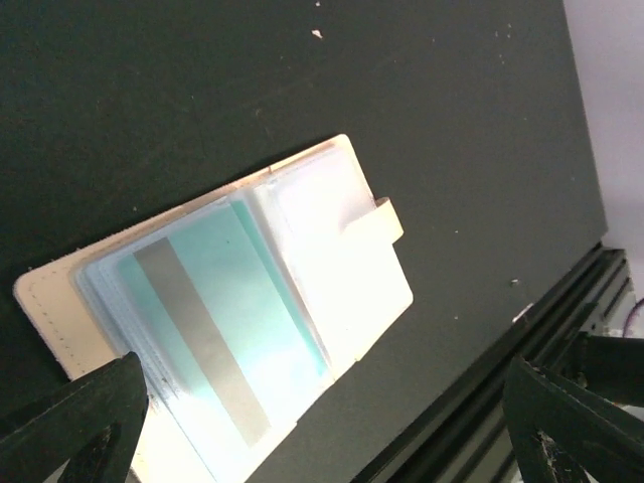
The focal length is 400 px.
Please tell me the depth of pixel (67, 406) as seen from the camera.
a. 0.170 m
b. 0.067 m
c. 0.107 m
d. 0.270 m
b
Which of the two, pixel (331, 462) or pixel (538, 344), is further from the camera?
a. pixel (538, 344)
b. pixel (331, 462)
a
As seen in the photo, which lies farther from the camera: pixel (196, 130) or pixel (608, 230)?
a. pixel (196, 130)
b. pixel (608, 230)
b
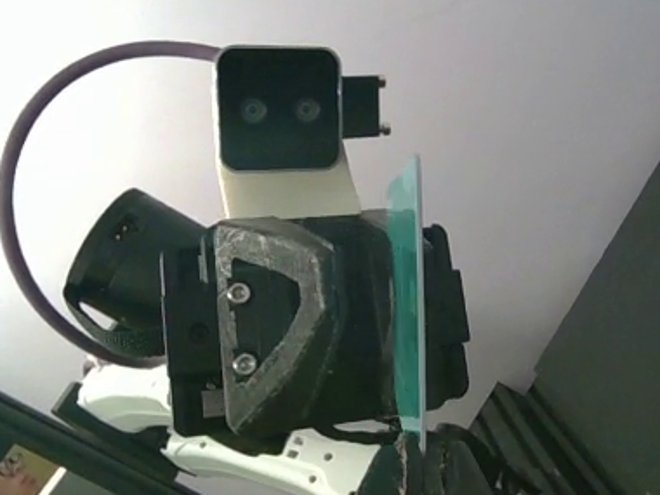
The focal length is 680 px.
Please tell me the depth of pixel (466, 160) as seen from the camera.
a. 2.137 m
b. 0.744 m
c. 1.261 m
b
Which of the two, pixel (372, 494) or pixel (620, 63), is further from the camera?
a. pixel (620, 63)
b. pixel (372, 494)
a
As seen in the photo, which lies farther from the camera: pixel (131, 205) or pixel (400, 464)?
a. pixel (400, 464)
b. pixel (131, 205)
b
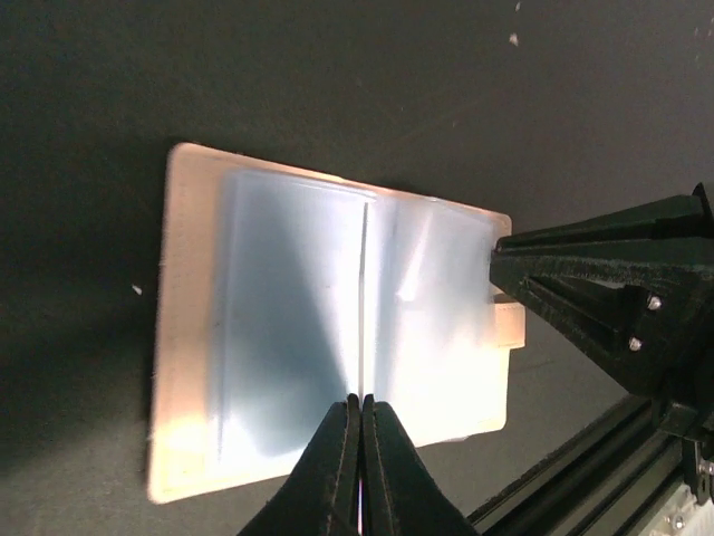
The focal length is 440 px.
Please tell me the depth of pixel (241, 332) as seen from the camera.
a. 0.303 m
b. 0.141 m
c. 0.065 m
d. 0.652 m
b
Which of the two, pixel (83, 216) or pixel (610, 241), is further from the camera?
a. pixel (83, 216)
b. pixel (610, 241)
b
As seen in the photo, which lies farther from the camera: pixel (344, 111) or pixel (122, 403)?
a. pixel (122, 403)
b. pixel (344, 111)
b
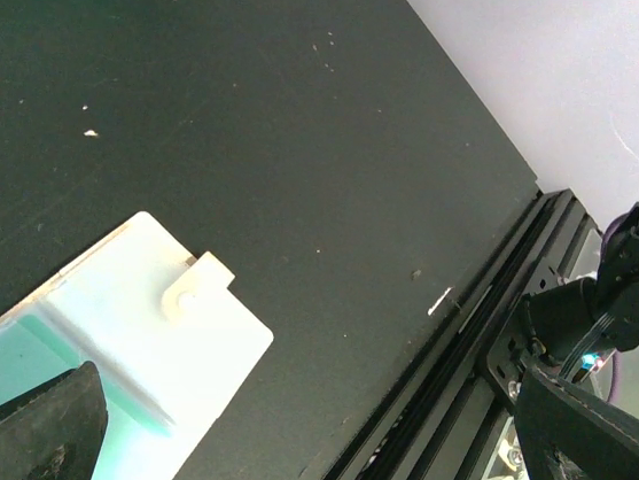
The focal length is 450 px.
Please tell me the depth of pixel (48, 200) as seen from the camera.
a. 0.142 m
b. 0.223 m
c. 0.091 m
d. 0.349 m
b
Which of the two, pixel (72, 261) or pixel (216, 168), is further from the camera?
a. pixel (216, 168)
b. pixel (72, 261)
a
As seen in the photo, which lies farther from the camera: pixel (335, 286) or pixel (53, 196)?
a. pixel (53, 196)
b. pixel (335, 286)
b
